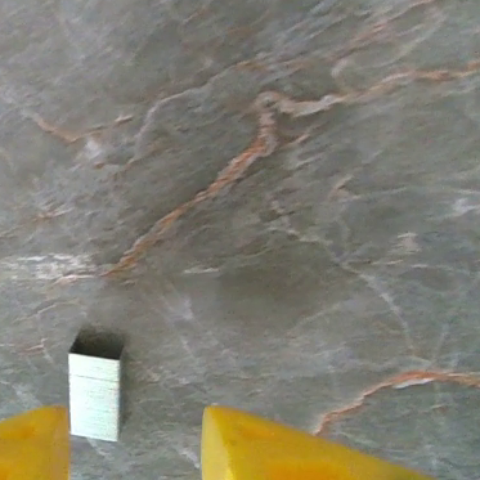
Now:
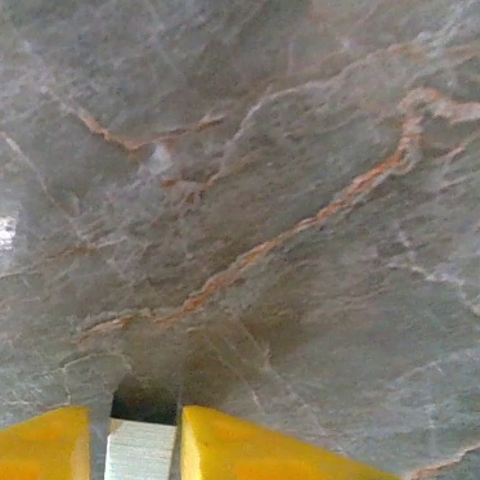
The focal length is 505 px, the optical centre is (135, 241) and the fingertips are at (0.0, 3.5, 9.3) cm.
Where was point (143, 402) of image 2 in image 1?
[98, 344]
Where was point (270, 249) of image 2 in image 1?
[179, 215]
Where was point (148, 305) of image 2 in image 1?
[94, 262]
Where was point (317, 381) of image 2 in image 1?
[231, 328]
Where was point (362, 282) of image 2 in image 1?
[252, 242]
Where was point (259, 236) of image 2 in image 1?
[168, 205]
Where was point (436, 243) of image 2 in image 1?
[303, 210]
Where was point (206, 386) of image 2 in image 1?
[145, 332]
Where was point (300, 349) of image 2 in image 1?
[213, 300]
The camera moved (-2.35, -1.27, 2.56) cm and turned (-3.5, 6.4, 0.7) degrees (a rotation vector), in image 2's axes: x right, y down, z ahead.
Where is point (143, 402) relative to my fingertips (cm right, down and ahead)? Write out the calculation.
Same point in image 1: (98, 344)
Lens distortion: small
Corrected for the turn = (98, 344) rotated by (3.5, -6.4, -0.7) degrees = (42, 314)
Disparity in x = 42 − 143 = -101 px
Pixels from centre = 42 − 135 = -93 px
Depth = (focal length × move right − pixels from centre × move ahead) ÷ disparity = (505 × (-2.35) − (-93) × 2.56) ÷ (-101) = (-1186.75 − (-238.08)) ÷ (-101) = -948.67 ÷ (-101) = 9.4 cm
Right of the camera = (x − centre x) × depth ÷ focal length = (143 − 135) × 9.4 ÷ 505 = 0.1 cm
Down from the camera = (y − centre y) × depth ÷ focal length = (402 − 241) × 9.4 ÷ 505 = 3.0 cm
Offset = (right, down, depth) − fingertips = (0.1, 3.0, 9.4) − (0.0, 3.5, 9.3) = (0.1, -0.5, 0.1) cm
Between the fingers? yes
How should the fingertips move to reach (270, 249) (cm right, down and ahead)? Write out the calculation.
Same point in image 1: (179, 215)
Lens distortion: small
Corrected for the turn = (179, 215) rotated by (3.5, -6.4, -0.7) degrees = (122, 184)
Disparity in x = 122 − 270 = -148 px
Pixels from centre = 122 − 135 = -13 px
Depth = (focal length × move right − pixels from centre × move ahead) ÷ disparity = (505 × (-2.35) − (-13) × 2.56) ÷ (-148) = (-1186.75 − (-33.28)) ÷ (-148) = -1153.47 ÷ (-148) = 7.8 cm
Right of the camera = (x − centre x) × depth ÷ focal length = (270 − 135) × 7.8 ÷ 505 = 2.1 cm
Down from the camera = (y − centre y) × depth ÷ focal length = (249 − 241) × 7.8 ÷ 505 = 0.1 cm
Offset = (right, down, depth) − fingertips = (2.1, 0.1, 7.8) − (0.0, 3.5, 9.3) = (2.1, -3.4, -1.5) cm
Between the fingers? no
